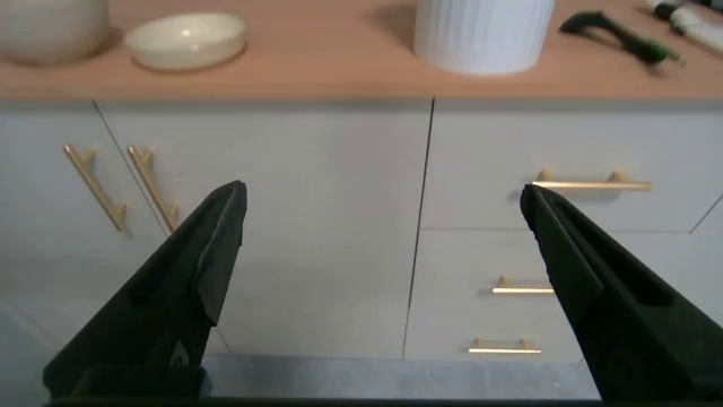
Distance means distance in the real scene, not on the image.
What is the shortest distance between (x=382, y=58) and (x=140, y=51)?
0.25 m

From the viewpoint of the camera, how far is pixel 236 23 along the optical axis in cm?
44.3

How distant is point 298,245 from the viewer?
563mm

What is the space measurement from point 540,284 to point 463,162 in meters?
0.31

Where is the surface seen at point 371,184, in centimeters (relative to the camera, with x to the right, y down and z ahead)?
(1.4, -2.4, 47.2)

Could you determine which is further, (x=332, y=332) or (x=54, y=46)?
(x=332, y=332)

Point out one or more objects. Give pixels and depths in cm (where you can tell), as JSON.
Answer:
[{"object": "cream bowl", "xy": [185, 41]}, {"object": "grey bowl", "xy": [51, 27], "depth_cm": 37.8}]

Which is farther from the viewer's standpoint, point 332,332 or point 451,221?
point 332,332

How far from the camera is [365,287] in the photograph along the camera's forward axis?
63.6cm

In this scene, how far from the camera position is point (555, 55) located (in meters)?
0.40

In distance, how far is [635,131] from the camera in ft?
1.33

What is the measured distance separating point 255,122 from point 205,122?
0.192 feet

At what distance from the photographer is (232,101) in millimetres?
394

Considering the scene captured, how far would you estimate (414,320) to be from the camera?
0.71 metres

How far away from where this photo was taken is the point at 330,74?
1.213 ft

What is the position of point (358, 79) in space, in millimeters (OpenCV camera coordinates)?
(-1, -122, 362)

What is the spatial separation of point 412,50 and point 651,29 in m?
0.33

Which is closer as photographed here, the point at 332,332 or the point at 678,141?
the point at 678,141
